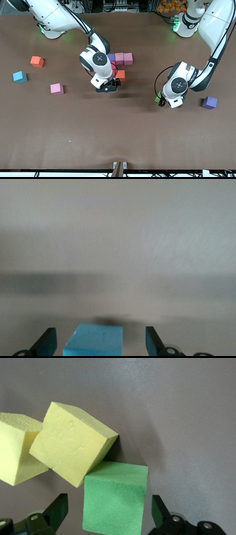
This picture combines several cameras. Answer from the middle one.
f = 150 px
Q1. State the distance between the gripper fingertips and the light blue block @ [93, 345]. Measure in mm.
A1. Approximately 19 mm

